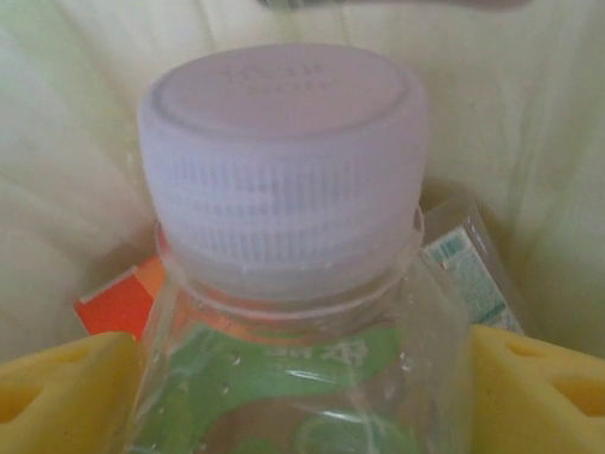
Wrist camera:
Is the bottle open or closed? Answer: Closed, with its cap on
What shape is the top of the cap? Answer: The top of the cap is round and flat.
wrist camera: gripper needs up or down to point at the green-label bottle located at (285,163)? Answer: up
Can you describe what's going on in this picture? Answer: A clear plastic bottle with a pale lilac cap and a green label is seen close up, with yellow gripper fingers on either side of it. Behind it are an orange-red item and a clear package with green and white printing, against a pale, creased, greenish-white backdrop.
